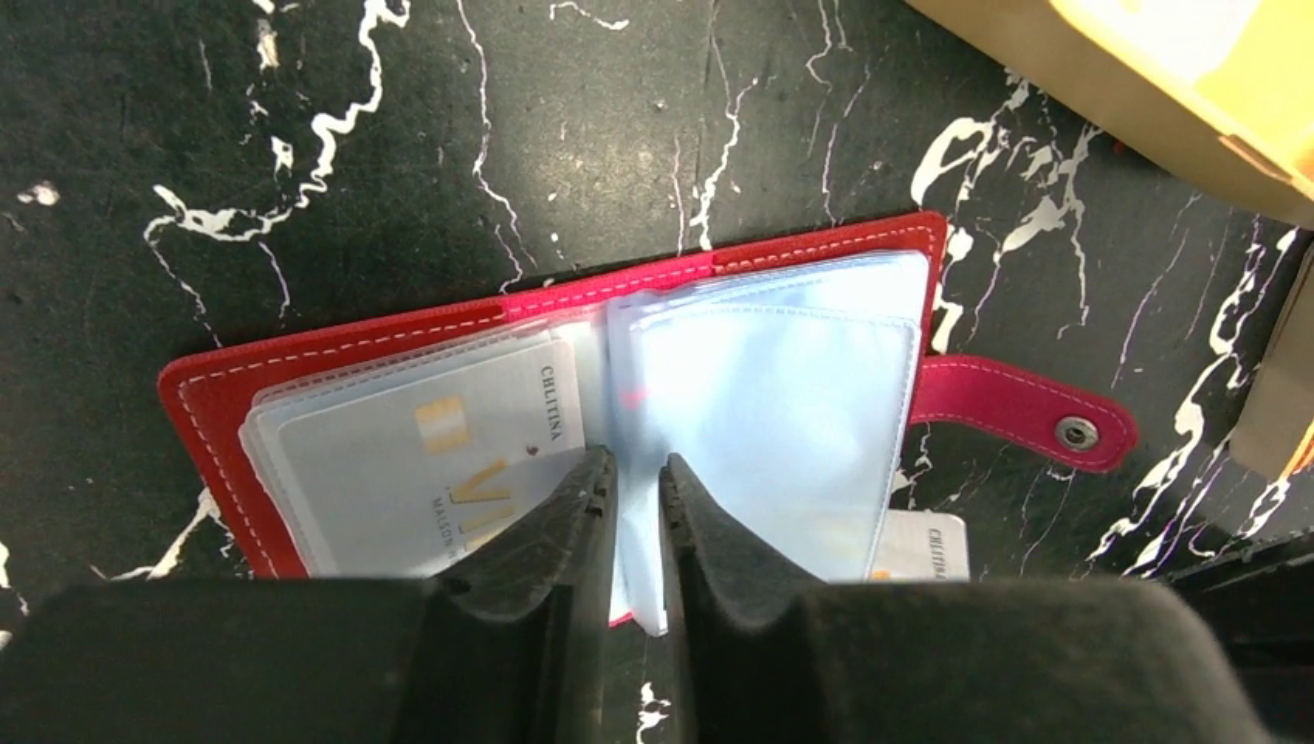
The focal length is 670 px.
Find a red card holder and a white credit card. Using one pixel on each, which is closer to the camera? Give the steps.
Red card holder: pixel (978, 394), depth ≈ 17.7 cm
White credit card: pixel (924, 535), depth ≈ 14.7 cm
Comparison: 14.7 < 17.7
Closer to the camera: white credit card
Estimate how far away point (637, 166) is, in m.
0.12
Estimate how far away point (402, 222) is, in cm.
11.3
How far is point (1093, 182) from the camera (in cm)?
16.5
